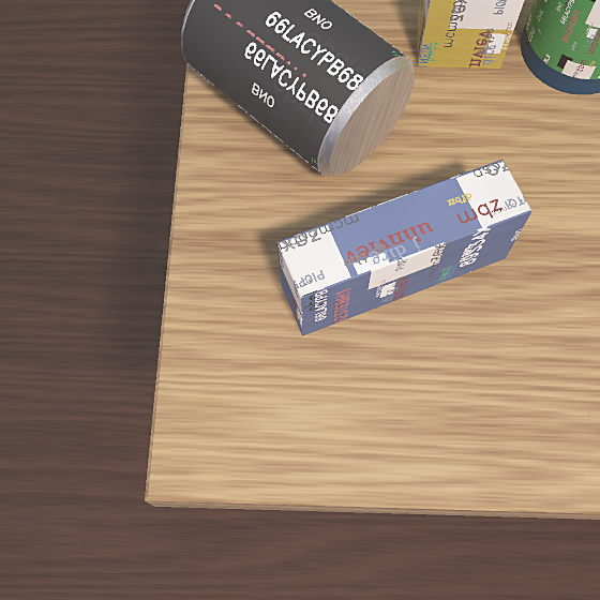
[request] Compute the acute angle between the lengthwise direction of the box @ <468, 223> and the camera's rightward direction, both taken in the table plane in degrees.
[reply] 22°.
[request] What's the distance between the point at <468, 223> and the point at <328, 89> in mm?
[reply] 94 mm.
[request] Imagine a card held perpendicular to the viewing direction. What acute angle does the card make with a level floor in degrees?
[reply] 21°.
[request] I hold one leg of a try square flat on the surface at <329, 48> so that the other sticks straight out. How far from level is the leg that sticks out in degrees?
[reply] 86°.
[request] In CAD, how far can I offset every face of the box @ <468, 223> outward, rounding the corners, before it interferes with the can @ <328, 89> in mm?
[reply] 39 mm.
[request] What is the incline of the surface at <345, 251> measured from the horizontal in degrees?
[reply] 0°.
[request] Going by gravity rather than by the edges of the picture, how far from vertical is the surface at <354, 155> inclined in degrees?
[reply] 0°.
